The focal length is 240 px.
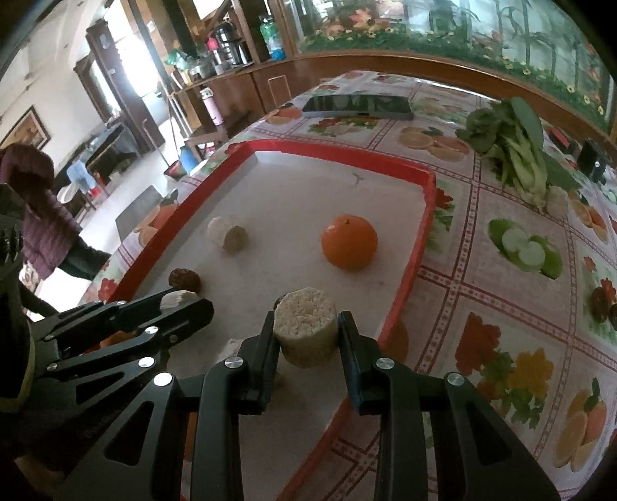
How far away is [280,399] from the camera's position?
11.9 centimetres

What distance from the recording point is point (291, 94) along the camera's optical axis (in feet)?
3.67

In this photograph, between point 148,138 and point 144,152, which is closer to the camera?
point 148,138

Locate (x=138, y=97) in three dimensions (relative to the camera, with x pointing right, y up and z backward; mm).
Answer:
(-2261, 2146, -2030)

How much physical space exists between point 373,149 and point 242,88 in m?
1.28

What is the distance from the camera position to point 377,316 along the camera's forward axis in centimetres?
13.6

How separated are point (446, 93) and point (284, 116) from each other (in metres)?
0.30

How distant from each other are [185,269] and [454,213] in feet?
0.72

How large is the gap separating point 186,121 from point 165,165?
2.715ft

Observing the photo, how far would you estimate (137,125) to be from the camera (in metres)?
2.27

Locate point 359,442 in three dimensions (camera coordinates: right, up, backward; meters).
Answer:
(0.029, -0.101, -0.098)

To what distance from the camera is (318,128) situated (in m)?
0.28

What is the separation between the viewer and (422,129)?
0.24m

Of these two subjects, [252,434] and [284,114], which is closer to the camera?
[252,434]

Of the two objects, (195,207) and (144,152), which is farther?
(144,152)

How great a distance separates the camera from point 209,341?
0.484 ft

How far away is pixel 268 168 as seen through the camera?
24.5 centimetres
